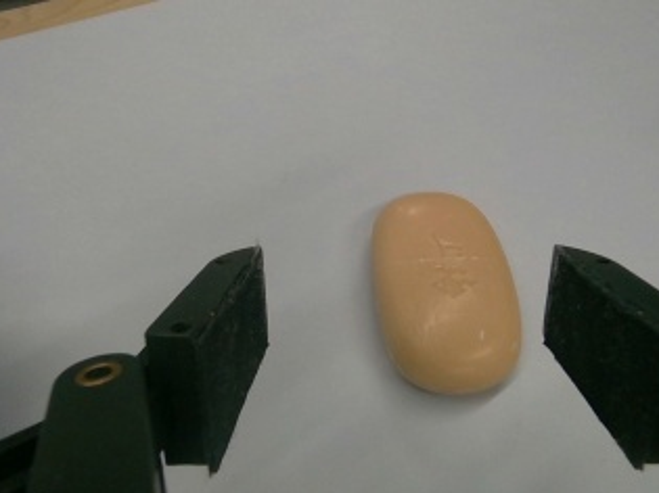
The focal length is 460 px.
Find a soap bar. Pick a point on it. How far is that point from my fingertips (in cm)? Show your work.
Where the fingertips would meet: pixel (398, 281), depth: about 11.4 cm
Soap bar: pixel (444, 289), depth: about 17.7 cm
Ahead = object depth - fingertip depth = 17.7 - 11.4 = 6.3 cm
Right of the fingertips: about 2.3 cm
Down from the fingertips: about 0.7 cm
Distance = sqrt(ahead^2 + right^2 + down^2) = sqrt(6.3^2 + 2.3^2 + 0.7^2) = 6.7 cm
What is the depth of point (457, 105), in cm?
27.8
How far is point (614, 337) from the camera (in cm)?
7.6
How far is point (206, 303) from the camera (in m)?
0.075
